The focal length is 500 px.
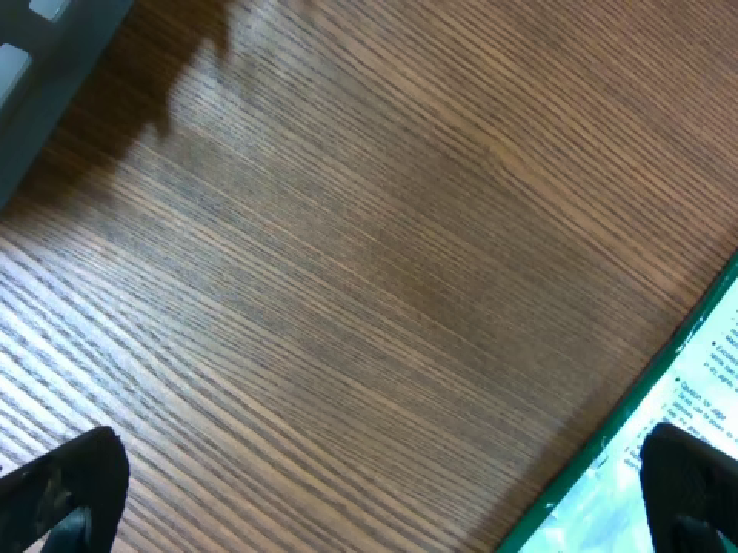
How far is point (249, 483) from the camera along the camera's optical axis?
0.19m

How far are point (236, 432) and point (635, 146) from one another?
185mm

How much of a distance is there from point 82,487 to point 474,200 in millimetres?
147

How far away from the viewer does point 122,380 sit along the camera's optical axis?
7.49 inches

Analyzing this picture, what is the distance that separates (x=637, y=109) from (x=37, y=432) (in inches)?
10.06

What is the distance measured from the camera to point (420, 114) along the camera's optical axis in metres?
0.18

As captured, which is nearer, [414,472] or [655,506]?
[655,506]

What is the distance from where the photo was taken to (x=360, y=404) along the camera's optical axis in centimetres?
19.1

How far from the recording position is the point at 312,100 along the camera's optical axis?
18.0 cm

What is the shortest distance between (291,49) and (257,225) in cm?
6.4

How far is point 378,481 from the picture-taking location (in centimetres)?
19.4

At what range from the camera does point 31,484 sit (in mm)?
72

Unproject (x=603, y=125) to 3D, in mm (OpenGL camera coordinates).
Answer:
(86, 56, -180)

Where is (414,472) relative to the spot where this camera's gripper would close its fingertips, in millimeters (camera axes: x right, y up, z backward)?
(15, -42, -98)

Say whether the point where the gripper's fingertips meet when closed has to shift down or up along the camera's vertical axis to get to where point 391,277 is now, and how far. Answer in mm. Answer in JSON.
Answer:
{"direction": "up", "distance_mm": 34}

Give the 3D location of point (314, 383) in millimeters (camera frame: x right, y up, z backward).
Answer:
(-21, -40, -190)

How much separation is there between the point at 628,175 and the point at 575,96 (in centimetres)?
3.5

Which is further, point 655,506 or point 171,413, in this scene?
point 171,413

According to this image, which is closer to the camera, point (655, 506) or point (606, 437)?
point (655, 506)

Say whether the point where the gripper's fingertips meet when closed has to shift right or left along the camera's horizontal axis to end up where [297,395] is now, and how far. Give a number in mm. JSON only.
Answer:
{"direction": "left", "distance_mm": 30}

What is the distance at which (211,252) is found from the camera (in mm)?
185

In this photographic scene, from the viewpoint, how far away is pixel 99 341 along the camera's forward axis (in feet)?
0.62

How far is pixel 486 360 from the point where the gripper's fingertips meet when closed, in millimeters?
103

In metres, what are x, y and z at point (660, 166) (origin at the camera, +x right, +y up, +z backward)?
(0.109, 0.041, -0.181)

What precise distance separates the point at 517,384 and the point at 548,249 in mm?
53
